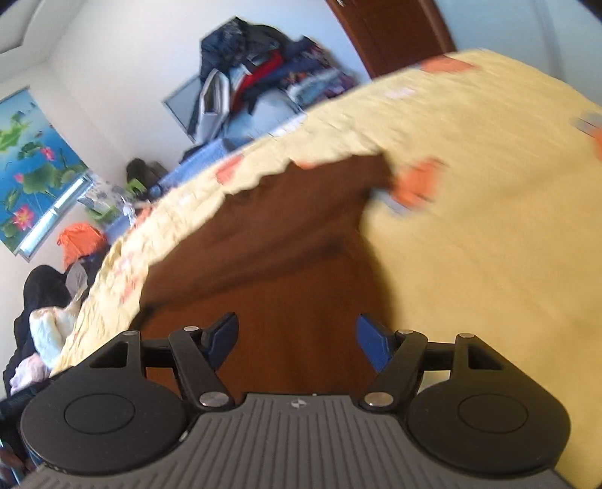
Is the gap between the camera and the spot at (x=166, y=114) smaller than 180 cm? no
